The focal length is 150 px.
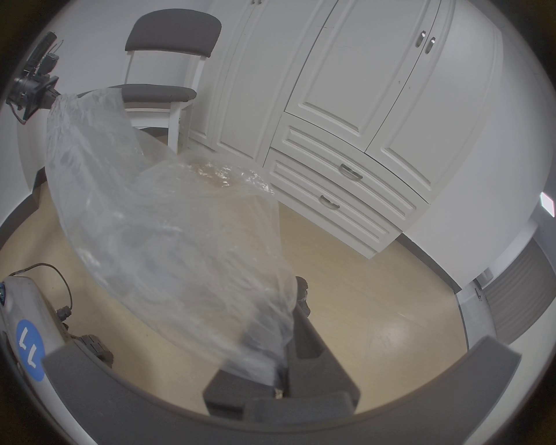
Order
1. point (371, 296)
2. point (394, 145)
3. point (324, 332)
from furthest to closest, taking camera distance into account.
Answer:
point (371, 296) > point (394, 145) > point (324, 332)

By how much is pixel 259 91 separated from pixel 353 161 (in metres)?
0.551

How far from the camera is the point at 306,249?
2.201 ft

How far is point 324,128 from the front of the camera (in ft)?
1.840

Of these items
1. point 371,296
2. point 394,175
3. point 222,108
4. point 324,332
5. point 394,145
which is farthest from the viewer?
point 222,108

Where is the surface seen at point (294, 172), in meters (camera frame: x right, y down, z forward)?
(0.078, -0.251, 0.731)

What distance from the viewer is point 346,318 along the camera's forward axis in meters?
0.484

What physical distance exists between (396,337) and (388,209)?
602 millimetres

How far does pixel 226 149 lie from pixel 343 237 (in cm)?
85.8

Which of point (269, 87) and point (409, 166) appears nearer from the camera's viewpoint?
point (409, 166)

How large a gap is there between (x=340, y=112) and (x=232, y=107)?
21.94 inches

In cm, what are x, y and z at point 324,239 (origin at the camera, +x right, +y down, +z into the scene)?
(24.5, 8.6, 77.6)

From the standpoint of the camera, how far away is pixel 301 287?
0.346 m

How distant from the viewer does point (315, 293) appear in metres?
0.526

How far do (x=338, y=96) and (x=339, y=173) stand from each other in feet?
1.074

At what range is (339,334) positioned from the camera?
16.94 inches

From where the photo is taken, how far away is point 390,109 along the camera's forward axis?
0.410 m

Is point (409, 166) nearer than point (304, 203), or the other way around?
point (409, 166)

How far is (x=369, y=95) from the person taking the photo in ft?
1.371

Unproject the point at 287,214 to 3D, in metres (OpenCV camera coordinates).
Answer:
(0.048, -0.047, 0.810)

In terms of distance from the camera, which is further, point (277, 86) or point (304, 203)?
point (304, 203)

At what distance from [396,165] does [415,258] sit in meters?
1.177

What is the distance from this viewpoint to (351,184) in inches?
24.64
